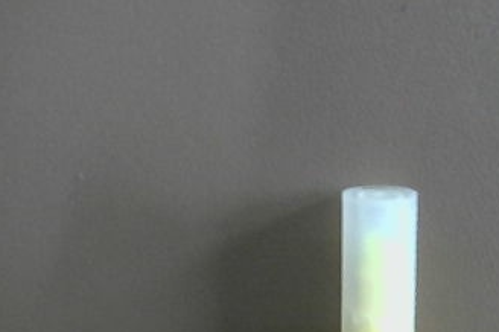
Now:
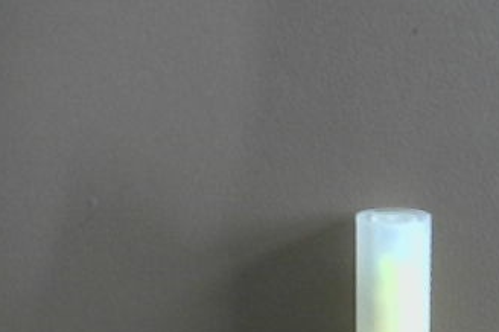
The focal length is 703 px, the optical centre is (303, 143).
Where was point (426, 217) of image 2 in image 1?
[413, 194]
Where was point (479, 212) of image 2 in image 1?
[467, 190]
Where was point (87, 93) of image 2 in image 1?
[74, 68]
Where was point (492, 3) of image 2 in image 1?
out of view
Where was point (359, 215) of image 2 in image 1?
[346, 192]
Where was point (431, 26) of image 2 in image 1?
[419, 3]
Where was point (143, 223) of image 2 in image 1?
[130, 198]
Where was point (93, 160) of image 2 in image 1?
[80, 135]
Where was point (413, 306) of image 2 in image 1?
[398, 283]
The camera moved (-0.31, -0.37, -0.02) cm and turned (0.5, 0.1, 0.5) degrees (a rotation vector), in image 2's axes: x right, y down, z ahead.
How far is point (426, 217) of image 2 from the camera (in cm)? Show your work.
Same point in image 1: (413, 194)
Lens distortion: small
With the camera's turn undone = (413, 194) rotated by (-0.5, -0.1, -0.5) degrees = (412, 199)
Parallax in y = 199 - 217 = -18 px
Pixels from centre = 199 - 143 = 56 px
Depth = (focal length × move down - pixels from centre × move ahead) / parallax = (703 × (-0.37) - 56 × (-0.02)) / (-18) = (-260.11 - (-1.12)) / (-18) = -258.99 / (-18) = 14.4 cm
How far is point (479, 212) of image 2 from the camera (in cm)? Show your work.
Same point in image 1: (467, 190)
Lens distortion: small
With the camera's turn undone = (467, 190) rotated by (-0.5, -0.1, -0.5) degrees = (466, 195)
Parallax in y = 195 - 212 = -17 px
Pixels from centre = 195 - 143 = 52 px
Depth = (focal length × move down - pixels from centre × move ahead) / parallax = (703 × (-0.37) - 52 × (-0.02)) / (-17) = (-260.11 - (-1.04)) / (-17) = -259.07 / (-17) = 15.2 cm
